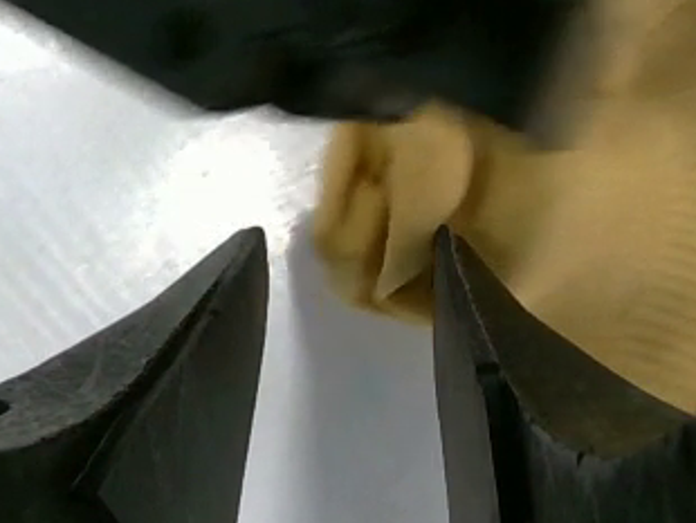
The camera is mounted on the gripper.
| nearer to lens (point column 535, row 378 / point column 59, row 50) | point column 535, row 378 |
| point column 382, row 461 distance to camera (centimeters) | 16.9 |
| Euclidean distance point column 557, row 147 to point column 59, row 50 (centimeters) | 9.7 |
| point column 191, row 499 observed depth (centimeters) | 10.3 |
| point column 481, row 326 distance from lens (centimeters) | 10.1 |
